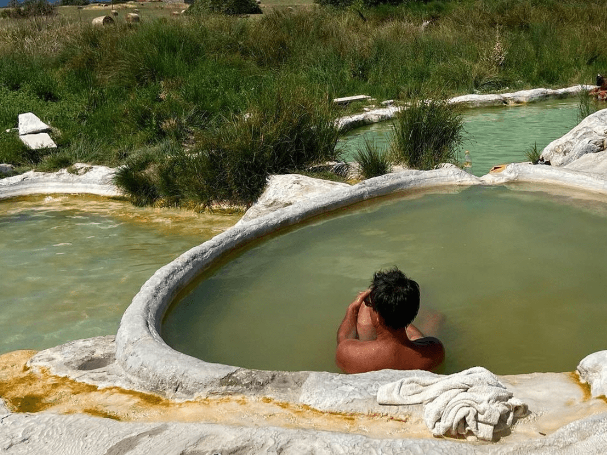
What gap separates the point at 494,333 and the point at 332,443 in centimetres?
147

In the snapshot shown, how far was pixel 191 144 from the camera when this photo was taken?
8087mm

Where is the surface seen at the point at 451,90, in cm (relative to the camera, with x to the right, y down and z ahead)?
(252, -233, 1127)

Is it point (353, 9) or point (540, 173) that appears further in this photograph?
point (353, 9)

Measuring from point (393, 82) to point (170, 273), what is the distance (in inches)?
331

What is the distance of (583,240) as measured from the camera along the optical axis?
429cm

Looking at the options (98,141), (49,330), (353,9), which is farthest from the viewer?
(353,9)

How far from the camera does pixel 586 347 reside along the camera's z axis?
10.4 feet

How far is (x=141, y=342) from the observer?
9.87 ft

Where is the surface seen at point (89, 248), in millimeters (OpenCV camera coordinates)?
(-1788, 178, 5547)

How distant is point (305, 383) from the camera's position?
104 inches

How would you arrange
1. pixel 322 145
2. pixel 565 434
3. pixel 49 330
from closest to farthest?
pixel 565 434
pixel 49 330
pixel 322 145

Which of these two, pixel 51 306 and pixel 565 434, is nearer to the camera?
pixel 565 434

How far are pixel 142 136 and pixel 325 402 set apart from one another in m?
6.22

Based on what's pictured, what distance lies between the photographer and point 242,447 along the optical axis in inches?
86.7

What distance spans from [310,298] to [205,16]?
10.6 meters

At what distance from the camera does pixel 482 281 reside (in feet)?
12.7

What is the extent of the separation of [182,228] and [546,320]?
342 centimetres

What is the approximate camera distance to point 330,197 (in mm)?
5155

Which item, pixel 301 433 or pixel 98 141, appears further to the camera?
pixel 98 141

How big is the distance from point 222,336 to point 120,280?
170 centimetres

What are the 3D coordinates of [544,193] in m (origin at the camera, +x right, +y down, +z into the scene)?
(1.89, -0.27, 5.20)

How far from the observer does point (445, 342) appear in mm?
3304
